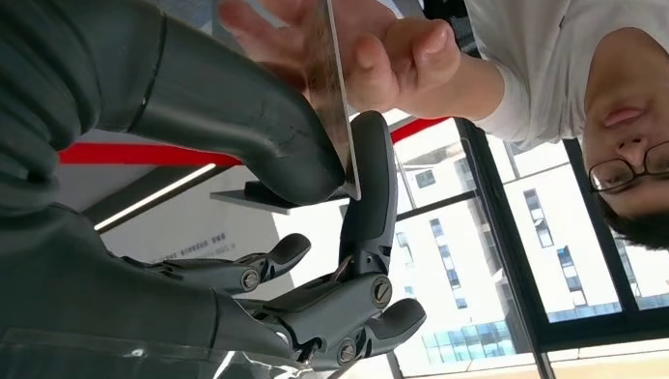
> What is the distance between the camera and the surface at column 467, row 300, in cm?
373.9cm
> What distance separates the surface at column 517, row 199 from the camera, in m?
3.429m
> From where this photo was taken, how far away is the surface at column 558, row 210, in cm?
327.2cm
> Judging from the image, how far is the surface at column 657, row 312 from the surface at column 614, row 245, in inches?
21.5in
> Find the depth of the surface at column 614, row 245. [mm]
3047mm
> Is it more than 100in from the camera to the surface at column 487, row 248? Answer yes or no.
Yes
